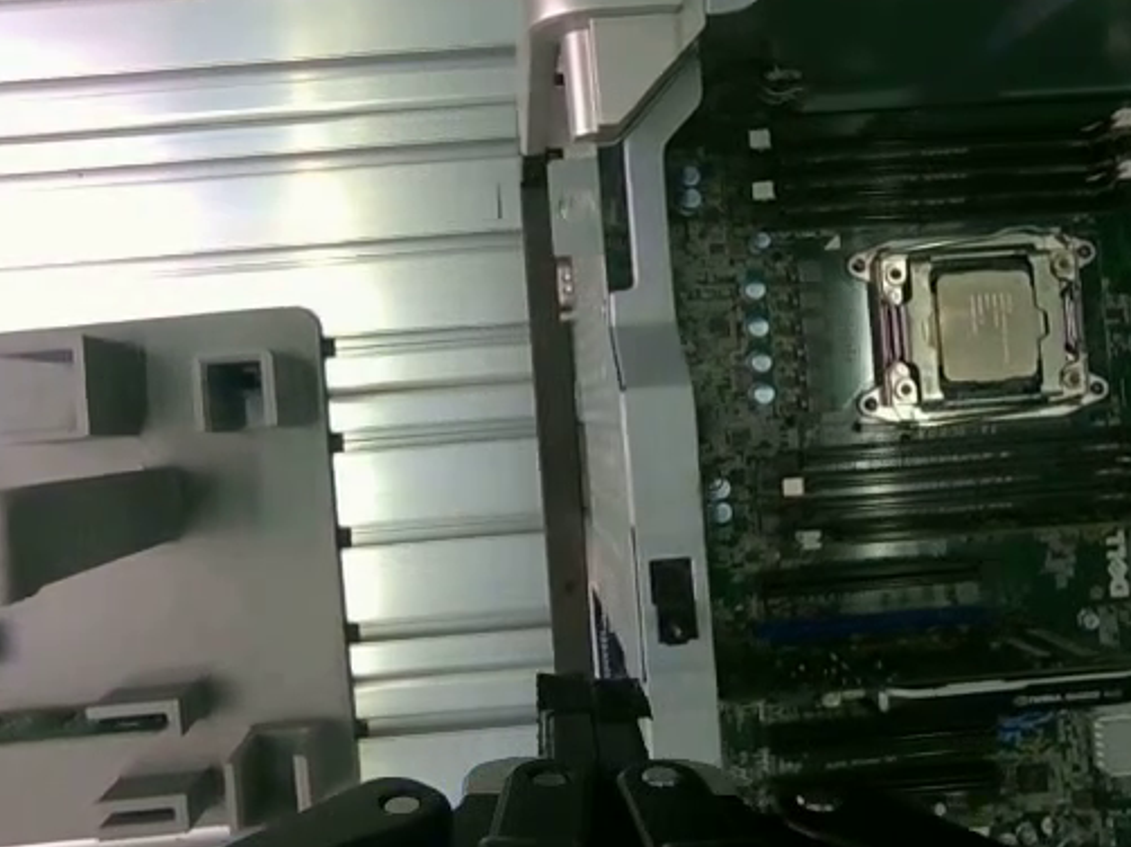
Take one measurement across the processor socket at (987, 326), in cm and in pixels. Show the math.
True size ≈ 8.5 cm
Edges: (873, 335), (1080, 319)
Size in the image = sqrt((1080 - 873)^2 + (335 - 319)^2) = 208 px
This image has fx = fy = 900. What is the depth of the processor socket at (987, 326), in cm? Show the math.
Distance = focal length * true size / size in the image = 900 * 8.5 / 208 = 36.8 cm
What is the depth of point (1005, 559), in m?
0.357
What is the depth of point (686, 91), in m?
0.224
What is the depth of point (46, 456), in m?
0.362
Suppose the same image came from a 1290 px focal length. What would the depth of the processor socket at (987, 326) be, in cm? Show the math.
Distance = focal length * true size / size in the image = 1290 * 8.5 / 208 = 52.7 cm
